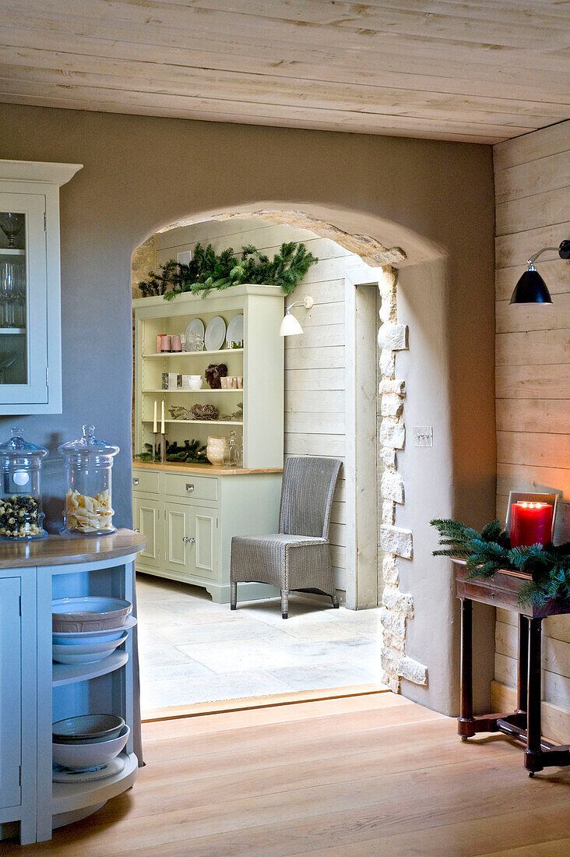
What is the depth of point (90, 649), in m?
2.97
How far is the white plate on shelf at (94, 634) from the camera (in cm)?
295.5
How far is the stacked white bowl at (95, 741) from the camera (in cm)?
296.3
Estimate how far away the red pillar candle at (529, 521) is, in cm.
346.1
